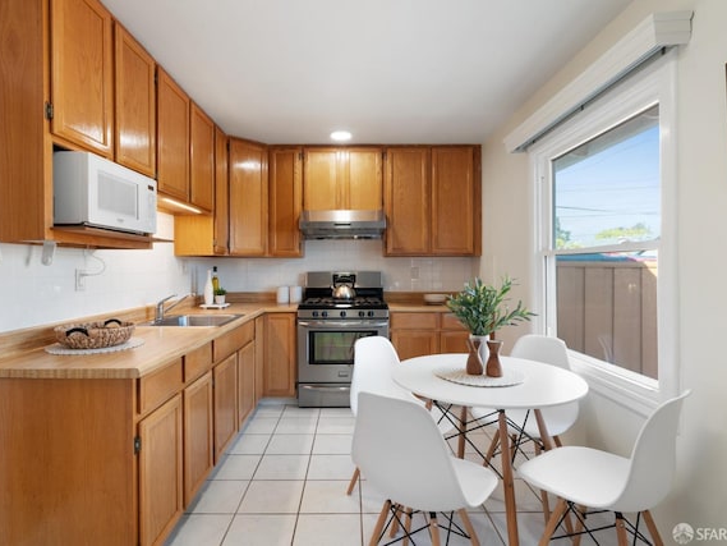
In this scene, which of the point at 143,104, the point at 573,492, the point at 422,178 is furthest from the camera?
the point at 422,178

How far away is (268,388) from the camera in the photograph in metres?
3.46

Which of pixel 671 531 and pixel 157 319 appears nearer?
pixel 671 531

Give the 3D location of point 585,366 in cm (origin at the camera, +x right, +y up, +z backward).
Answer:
(123, -52, -220)

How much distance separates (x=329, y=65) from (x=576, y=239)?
180 cm

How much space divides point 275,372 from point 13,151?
99.1 inches

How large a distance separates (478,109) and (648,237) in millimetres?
1600

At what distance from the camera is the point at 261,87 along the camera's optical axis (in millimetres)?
2513

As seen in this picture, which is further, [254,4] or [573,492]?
[254,4]

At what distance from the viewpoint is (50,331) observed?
181cm

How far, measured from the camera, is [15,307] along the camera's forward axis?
64.1 inches

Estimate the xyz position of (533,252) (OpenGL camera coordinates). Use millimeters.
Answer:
(1187, 143, -2775)

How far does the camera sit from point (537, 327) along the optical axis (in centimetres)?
273

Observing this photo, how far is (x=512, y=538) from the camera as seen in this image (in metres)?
1.56

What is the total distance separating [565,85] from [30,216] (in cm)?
275

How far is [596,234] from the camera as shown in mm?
2216

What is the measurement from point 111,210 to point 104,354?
61cm

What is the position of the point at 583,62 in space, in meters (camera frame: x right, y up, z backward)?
(1.19, 1.14, -2.16)

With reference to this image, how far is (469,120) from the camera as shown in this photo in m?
3.17

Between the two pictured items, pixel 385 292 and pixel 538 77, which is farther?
pixel 385 292

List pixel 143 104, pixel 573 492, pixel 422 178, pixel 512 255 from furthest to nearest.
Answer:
1. pixel 422 178
2. pixel 512 255
3. pixel 143 104
4. pixel 573 492

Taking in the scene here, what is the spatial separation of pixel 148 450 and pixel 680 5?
2681 millimetres

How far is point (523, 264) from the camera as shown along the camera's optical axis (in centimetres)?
294
